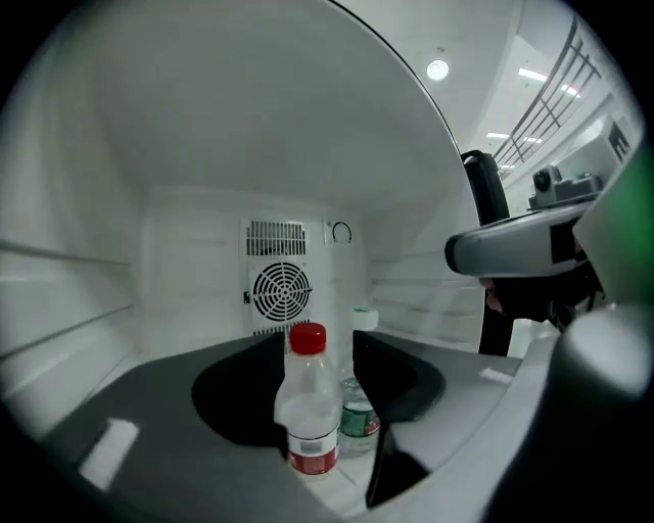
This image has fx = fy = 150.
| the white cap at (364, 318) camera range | 158 millimetres. |
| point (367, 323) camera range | 156 millimetres. |
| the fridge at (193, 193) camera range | 151 millimetres. |
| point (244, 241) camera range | 188 millimetres. |
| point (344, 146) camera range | 125 millimetres. |
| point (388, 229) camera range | 263 millimetres. |
